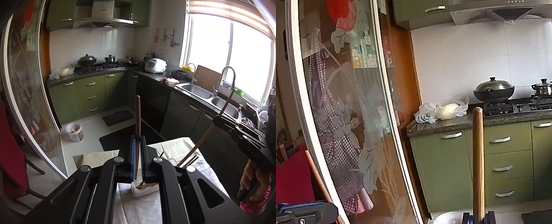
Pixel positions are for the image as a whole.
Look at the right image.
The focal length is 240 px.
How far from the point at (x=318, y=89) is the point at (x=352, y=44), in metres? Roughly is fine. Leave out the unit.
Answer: 0.39
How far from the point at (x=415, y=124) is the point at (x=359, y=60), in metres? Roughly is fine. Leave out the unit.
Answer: 0.77
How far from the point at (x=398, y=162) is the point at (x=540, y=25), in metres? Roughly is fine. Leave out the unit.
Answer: 1.66
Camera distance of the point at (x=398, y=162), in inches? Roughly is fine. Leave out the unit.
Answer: 61
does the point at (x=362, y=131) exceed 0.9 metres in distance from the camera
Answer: yes
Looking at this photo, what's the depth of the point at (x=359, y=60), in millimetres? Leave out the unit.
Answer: 1236
